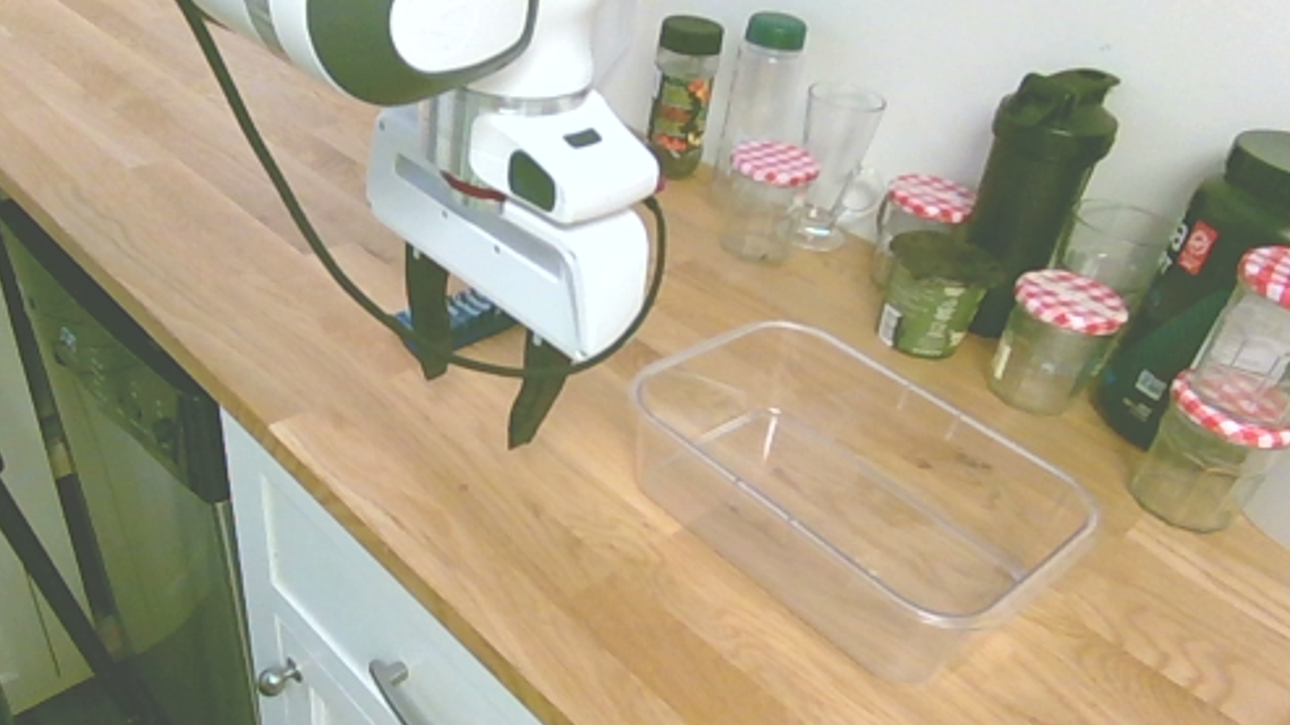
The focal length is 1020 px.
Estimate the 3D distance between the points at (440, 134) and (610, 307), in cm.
12.1
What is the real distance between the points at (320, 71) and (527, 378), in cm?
21.9
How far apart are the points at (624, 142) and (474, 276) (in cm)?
11.8
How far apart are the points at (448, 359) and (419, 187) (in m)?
0.127
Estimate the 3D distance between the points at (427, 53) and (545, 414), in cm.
25.6
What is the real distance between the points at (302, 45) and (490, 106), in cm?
10.4
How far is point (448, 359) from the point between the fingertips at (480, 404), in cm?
4.2
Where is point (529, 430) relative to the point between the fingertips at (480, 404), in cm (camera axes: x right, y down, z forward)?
3.3, 1.7, -3.5
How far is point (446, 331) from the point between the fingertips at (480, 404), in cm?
5.2
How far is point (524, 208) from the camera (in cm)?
50.9
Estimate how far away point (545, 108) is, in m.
0.494
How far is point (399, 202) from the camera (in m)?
0.605
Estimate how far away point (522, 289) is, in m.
0.550
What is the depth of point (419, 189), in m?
0.585
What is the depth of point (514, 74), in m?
0.480
